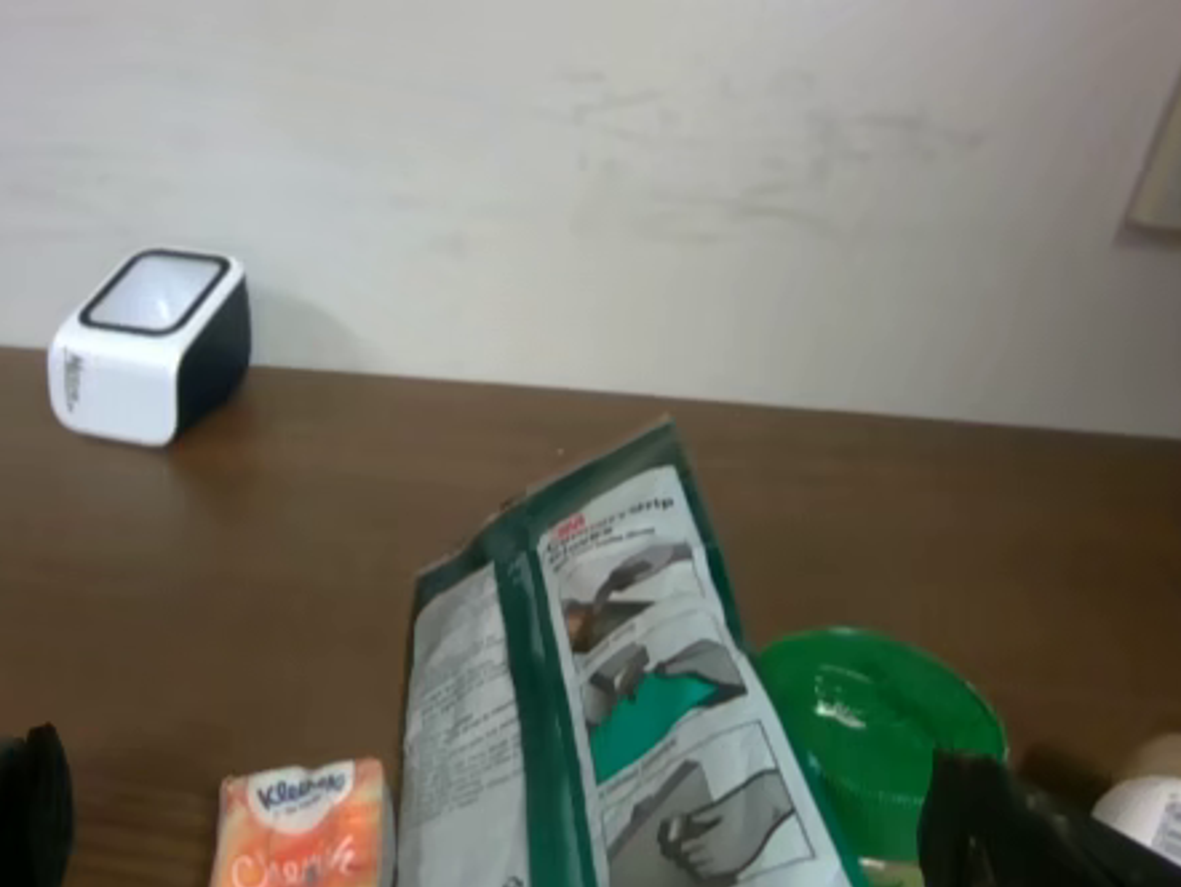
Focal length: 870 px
Would light from a torch held at the long green packet at 618,837 have to travel left or right across the picture to reach the orange-and-white crinkly plastic packet at 303,872? left
Would a hand coming straight in from the right edge of the frame pass the long green packet at 618,837's horizontal position before reaching the orange-and-white crinkly plastic packet at 303,872's? yes
